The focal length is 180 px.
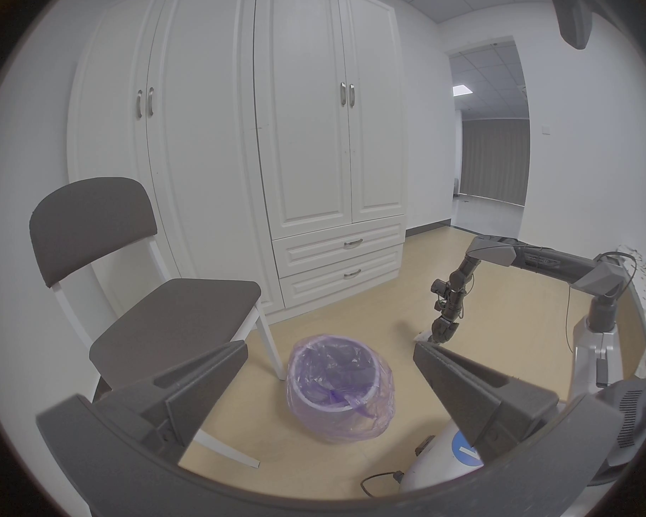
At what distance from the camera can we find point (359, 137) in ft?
2.42

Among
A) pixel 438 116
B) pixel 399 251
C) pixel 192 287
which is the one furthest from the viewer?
pixel 438 116

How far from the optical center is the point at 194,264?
63.9 centimetres

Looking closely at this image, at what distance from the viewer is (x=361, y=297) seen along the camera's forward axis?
1070 mm

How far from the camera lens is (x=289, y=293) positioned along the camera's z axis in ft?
2.90

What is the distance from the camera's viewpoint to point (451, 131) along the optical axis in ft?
5.50

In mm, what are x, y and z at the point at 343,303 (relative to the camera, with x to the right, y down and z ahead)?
(116, 259, 1033)

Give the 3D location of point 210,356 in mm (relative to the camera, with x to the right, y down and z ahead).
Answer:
(-52, 46, 72)

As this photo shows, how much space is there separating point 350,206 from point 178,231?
29.19 inches

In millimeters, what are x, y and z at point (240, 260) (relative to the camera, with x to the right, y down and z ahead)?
(-337, 10, 720)

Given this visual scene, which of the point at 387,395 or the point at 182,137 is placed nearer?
the point at 387,395

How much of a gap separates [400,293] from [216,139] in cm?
119.5

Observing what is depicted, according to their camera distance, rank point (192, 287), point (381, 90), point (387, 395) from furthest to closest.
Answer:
point (381, 90)
point (192, 287)
point (387, 395)

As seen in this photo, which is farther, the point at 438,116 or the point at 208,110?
the point at 438,116

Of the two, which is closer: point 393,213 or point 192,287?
point 192,287

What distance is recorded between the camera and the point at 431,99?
1.39 meters

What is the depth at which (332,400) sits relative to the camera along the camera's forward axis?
0.39 metres

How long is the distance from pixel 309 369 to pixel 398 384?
1.183ft

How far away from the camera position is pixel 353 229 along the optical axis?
90.1 centimetres

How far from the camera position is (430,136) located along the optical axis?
61.26 inches

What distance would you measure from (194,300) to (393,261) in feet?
3.50

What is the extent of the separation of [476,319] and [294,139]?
1230 mm

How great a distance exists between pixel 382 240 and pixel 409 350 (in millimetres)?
593
